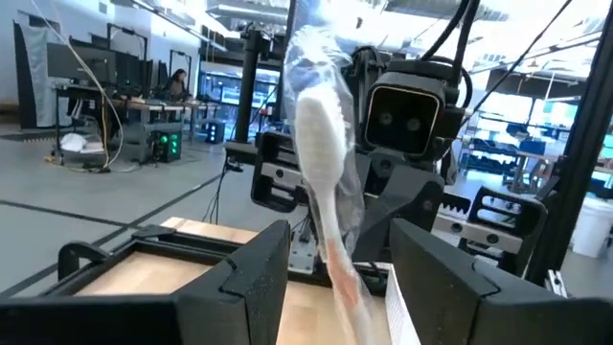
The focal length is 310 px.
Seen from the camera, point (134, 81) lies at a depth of 14.8 feet.
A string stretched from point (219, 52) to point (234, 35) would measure 1.2 feet.
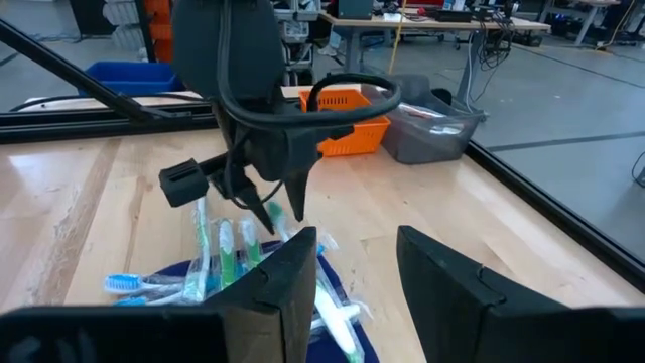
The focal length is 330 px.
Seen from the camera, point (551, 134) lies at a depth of 8.8 feet.
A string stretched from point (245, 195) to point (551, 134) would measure 10.3 feet.
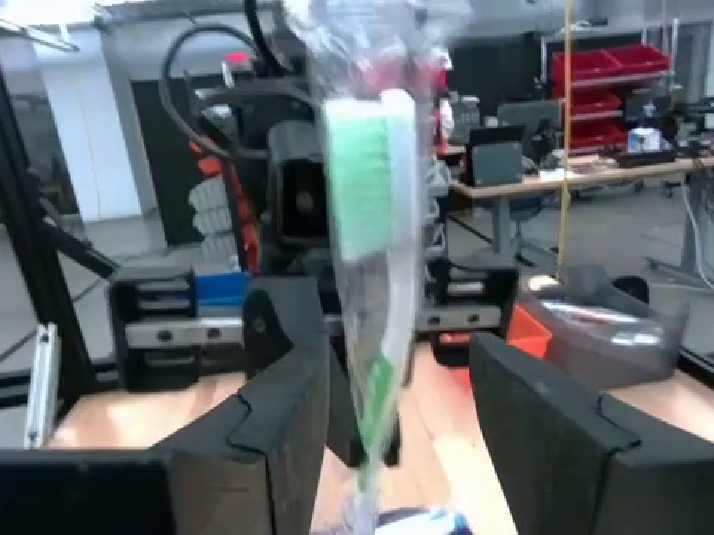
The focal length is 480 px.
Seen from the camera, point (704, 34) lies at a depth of 15.5 feet.
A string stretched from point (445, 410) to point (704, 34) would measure 19.3 feet.
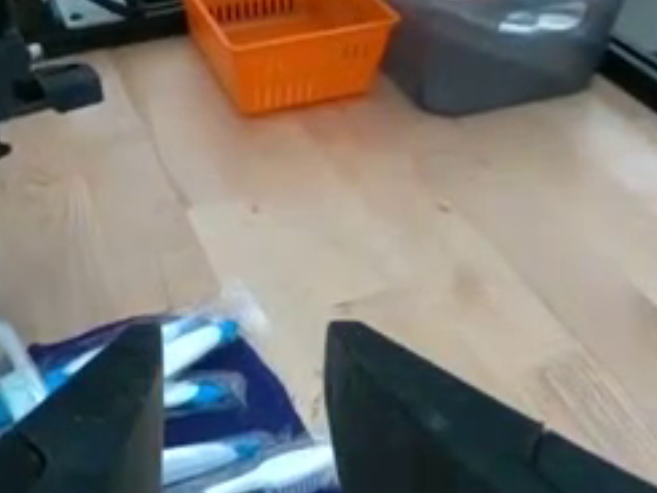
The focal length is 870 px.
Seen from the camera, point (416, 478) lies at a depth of 0.3 feet.
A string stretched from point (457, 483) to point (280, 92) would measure 1.6 feet.
